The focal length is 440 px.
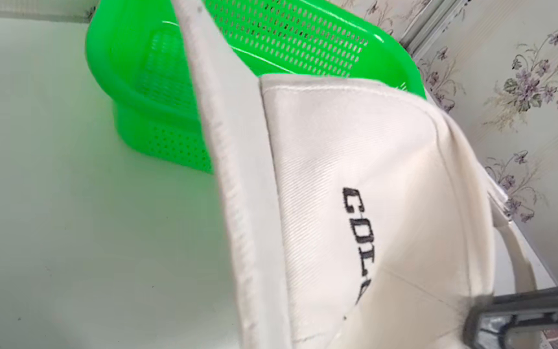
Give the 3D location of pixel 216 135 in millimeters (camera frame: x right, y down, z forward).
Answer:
(-12, -7, 85)

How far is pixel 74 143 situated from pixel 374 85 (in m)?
0.319

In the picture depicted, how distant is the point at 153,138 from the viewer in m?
0.406

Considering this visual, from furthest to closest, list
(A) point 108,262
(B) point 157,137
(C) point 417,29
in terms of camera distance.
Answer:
(C) point 417,29, (B) point 157,137, (A) point 108,262

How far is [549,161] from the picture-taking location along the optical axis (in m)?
0.714

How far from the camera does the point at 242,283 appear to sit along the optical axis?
0.246 ft

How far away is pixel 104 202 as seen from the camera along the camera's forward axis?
1.290ft

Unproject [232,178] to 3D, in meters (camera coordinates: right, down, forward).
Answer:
(-0.009, 0.001, 0.081)

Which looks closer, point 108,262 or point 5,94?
point 108,262

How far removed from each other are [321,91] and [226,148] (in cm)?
10.0

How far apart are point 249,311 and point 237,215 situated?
16 millimetres

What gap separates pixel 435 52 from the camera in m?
0.851

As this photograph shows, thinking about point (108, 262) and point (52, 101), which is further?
point (52, 101)

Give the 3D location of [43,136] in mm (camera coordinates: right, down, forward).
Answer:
(-212, -32, 403)

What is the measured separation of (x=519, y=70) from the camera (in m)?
0.735

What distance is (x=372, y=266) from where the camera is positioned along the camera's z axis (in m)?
0.165

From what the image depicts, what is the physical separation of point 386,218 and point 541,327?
7.4 cm

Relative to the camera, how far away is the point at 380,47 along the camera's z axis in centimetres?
59.2

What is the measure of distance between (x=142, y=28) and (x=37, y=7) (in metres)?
0.113

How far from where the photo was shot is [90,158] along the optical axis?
1.348 ft

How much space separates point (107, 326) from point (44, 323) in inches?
1.71

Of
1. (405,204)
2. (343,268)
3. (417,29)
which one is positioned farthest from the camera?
(417,29)

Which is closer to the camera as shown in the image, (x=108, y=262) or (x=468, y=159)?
(x=468, y=159)
